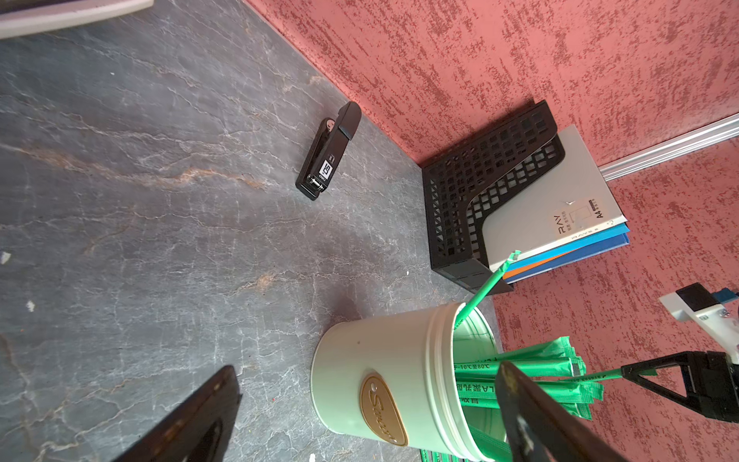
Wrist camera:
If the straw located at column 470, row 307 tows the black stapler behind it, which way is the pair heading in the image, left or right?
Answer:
right
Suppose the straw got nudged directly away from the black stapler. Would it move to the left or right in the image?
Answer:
right
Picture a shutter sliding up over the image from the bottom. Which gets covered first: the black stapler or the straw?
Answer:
the straw
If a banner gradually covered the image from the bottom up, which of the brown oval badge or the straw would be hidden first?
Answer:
the brown oval badge
